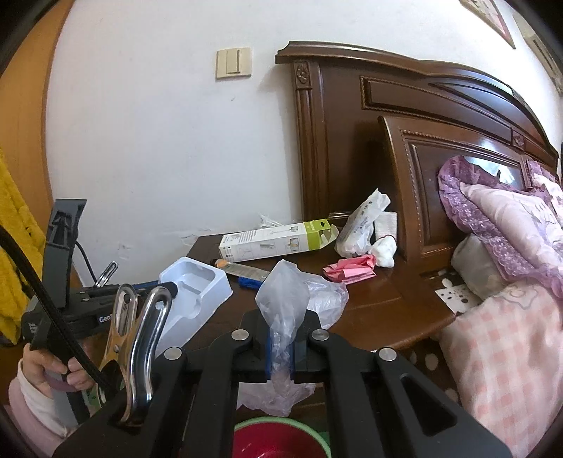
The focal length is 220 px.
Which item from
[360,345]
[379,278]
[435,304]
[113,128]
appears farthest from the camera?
[113,128]

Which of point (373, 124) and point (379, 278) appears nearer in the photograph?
point (379, 278)

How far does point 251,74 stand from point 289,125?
0.17 m

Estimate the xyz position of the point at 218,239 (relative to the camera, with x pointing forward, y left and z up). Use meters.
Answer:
(0.534, 0.161, -0.007)

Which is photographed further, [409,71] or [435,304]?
[409,71]

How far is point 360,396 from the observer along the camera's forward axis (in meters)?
0.04

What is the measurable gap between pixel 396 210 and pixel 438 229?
116mm

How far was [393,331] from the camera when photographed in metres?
0.23

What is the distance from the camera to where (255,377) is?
6.3 cm

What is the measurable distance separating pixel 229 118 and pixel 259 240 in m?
0.31

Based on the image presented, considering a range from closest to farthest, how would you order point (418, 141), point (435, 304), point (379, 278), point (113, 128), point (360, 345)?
point (360, 345)
point (435, 304)
point (379, 278)
point (418, 141)
point (113, 128)

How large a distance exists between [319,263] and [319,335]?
321 mm

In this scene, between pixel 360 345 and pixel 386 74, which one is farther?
pixel 386 74

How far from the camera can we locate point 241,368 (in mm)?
63

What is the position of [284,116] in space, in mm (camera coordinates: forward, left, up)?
(466, -4, 289)

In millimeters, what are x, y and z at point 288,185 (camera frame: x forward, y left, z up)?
(535, -16, 128)

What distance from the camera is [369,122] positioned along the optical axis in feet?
1.48

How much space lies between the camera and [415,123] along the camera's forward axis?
38.0cm

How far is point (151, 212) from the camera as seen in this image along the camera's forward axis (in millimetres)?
536

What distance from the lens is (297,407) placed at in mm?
326

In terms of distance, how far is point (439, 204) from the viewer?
0.38m

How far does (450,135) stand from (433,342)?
0.48 m

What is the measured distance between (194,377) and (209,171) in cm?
52.0
